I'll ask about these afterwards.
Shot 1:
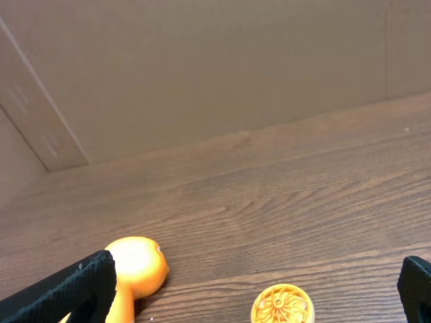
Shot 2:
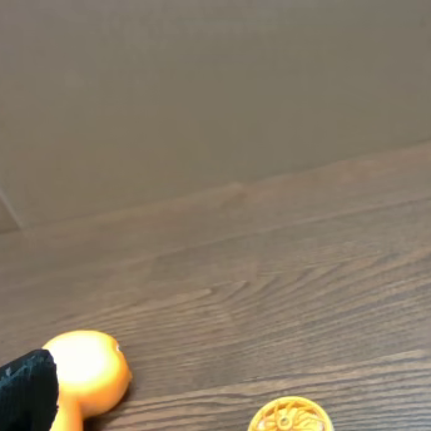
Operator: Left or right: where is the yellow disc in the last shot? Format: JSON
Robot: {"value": "right"}
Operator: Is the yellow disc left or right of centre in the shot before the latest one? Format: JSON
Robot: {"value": "right"}
